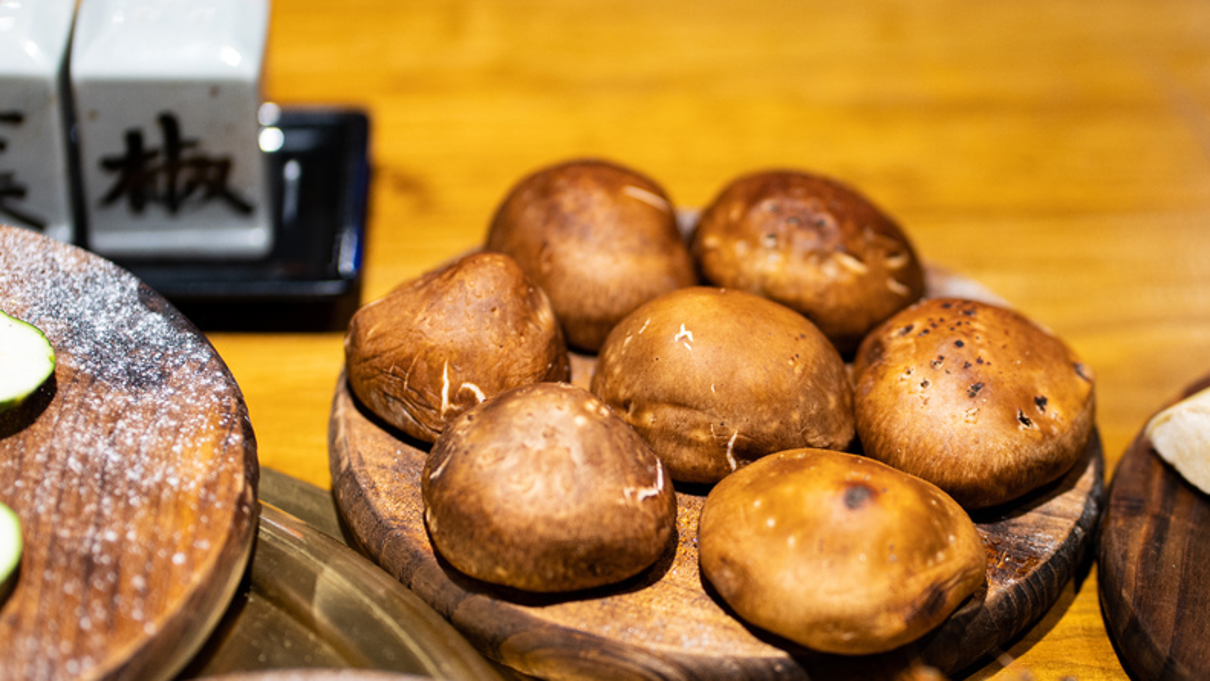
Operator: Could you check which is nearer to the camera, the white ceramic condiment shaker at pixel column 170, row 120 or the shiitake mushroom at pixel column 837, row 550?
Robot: It looks like the shiitake mushroom is nearer.
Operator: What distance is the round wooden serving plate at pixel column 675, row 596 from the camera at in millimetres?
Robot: It's about 385 mm away.
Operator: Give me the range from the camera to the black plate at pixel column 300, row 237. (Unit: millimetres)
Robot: The camera is 522 mm from the black plate at pixel column 300, row 237.
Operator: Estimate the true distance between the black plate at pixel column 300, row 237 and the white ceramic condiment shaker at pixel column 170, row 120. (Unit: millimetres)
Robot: The distance is about 52 mm.
